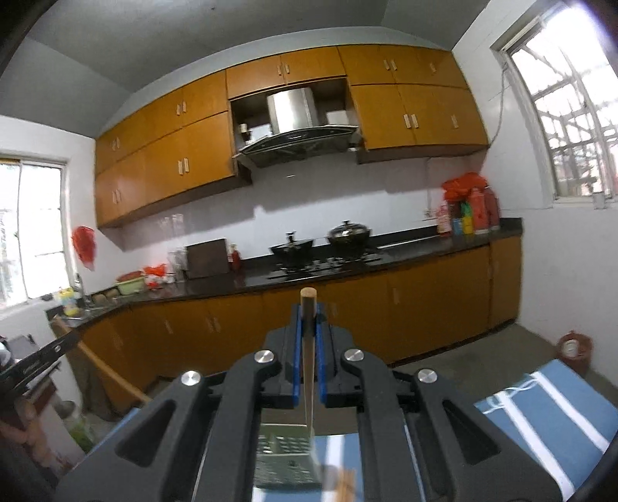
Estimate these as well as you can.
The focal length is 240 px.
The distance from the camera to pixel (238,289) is 1.4 meters.
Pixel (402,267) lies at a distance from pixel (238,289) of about 1.0 meters.
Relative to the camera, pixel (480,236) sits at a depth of 1.4 meters.
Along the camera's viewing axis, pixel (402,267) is 1.3 meters out.
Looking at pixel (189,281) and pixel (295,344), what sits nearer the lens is pixel (295,344).
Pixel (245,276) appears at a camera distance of 1.7 meters.
